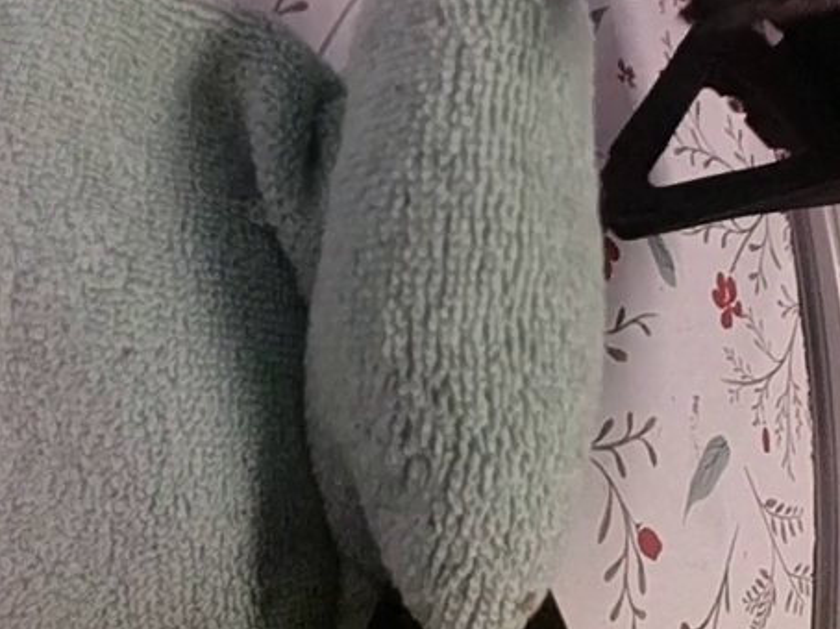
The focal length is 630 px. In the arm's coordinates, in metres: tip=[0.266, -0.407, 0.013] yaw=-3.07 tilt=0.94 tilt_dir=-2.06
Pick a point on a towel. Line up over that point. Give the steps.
Towel: pixel (126, 171)
Spot straight below the gripper: (423, 575)
Error right in the image: about -0.059 m
Error up in the image: about 0.062 m
Image right, in the arm's axes = (cos(yaw), sin(yaw)) = (cos(-3.07), sin(-3.07)) = (-0.997, -0.072)
Image up, in the arm's axes = (-sin(yaw), cos(yaw)) = (0.072, -0.997)
Move = error right * image right + error up * image up = -0.059 * (-0.997, -0.072) + 0.062 * (0.072, -0.997) = (0.063, -0.058) m
Target = tip + move = (0.266, -0.407) + (0.063, -0.058) = (0.329, -0.465) m
Distance to move = sqrt(0.063^2 + (-0.058)^2) = 0.086 m
Already lined up (within 0.02 m)? 0.086 >= 0.02, so no
